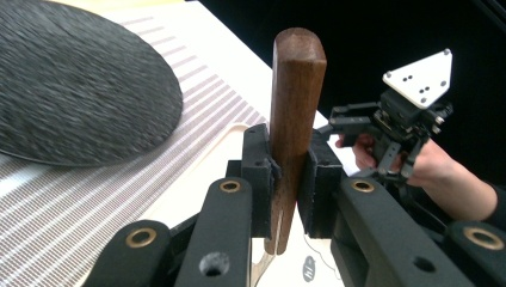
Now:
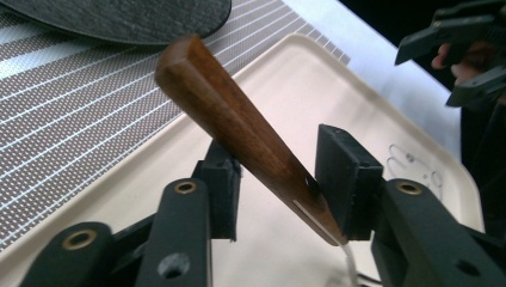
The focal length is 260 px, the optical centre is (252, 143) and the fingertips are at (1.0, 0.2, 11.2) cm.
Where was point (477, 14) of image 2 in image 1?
[360, 115]
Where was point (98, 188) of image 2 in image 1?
out of view
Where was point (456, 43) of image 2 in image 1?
[348, 134]
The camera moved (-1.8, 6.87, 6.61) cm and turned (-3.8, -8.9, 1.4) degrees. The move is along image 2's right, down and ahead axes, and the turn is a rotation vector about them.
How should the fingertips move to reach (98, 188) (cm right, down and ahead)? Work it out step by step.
In image 1: out of view, so can't triangulate
Depth by eye ≈ 12.6 cm
Right of the camera = (x - centre x) · depth / focal length = (98 - 252) · 12.6 / 260 = -7.5 cm
Down from the camera = (y - centre y) · depth / focal length = (188 - 143) · 12.6 / 260 = 2.2 cm
From the fingertips = (right, down, depth) - fingertips = (-7.5, 2.2, 12.6) - (1.0, 0.2, 11.2) = (-8.5, 2.0, 1.4) cm
Between the fingers? no
